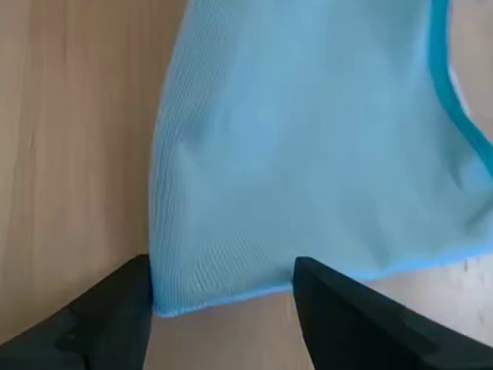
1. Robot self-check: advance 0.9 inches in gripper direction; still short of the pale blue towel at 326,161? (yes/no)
Yes
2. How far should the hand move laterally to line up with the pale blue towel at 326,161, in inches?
Looks like 1.6 inches to the right.
